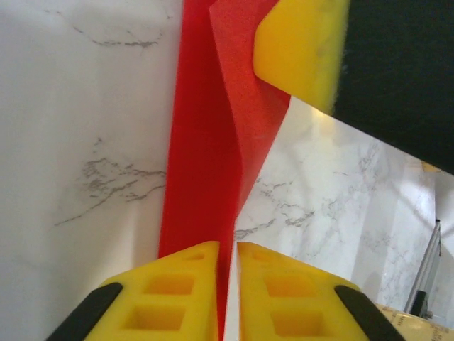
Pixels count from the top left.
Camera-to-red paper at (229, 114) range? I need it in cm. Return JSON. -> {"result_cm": 9.0}
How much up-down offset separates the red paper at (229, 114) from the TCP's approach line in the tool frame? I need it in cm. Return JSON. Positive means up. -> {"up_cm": 4.4}
